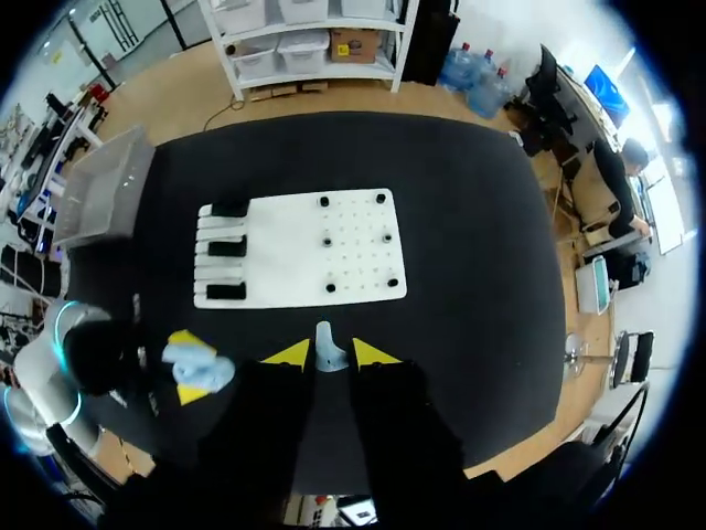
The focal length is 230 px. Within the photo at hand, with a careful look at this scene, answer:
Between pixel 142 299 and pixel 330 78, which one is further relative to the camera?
pixel 330 78

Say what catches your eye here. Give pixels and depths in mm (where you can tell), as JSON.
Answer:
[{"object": "held case", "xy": [198, 362], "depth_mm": 133}, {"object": "small pale earbud", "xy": [323, 347]}, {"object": "board", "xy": [292, 260], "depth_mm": 302}]

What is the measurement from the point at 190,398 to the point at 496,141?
64.3 cm

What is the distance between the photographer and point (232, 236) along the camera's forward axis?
307 millimetres

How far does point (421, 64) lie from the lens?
47.82 inches

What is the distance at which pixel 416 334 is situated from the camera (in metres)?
0.290

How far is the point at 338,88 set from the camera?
1372 millimetres

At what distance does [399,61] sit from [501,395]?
5.754 ft

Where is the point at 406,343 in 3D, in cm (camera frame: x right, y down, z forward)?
(8.9, 11.5, 28.7)

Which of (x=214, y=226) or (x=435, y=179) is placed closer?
(x=214, y=226)

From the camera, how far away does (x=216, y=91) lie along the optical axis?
54.61 inches

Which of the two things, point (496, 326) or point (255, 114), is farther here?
point (255, 114)

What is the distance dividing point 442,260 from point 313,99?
1532 millimetres

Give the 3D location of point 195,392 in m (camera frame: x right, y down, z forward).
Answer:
(-0.118, 0.111, 0.141)

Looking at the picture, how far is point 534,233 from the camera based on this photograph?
1.085 ft

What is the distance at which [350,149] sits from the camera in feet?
1.150

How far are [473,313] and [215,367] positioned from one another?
0.329m

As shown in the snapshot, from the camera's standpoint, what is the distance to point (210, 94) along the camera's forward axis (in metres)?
1.380
